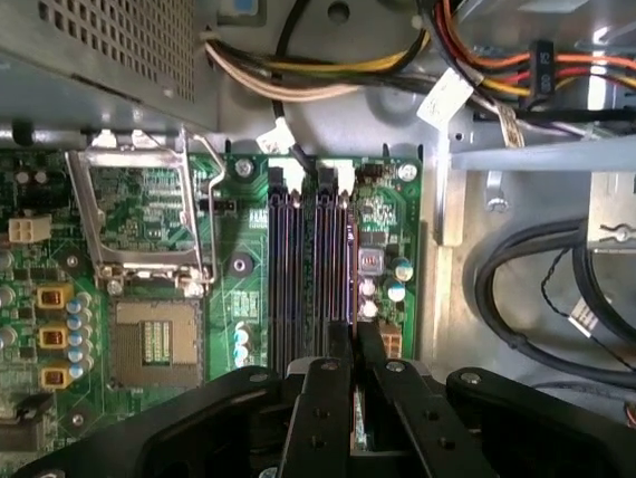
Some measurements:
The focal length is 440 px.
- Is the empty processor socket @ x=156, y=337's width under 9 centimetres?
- yes
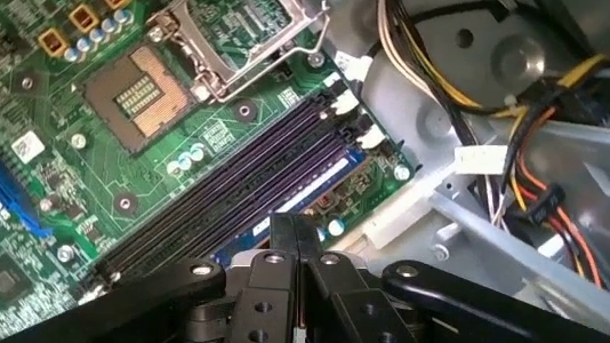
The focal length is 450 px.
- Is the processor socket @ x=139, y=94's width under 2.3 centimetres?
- no
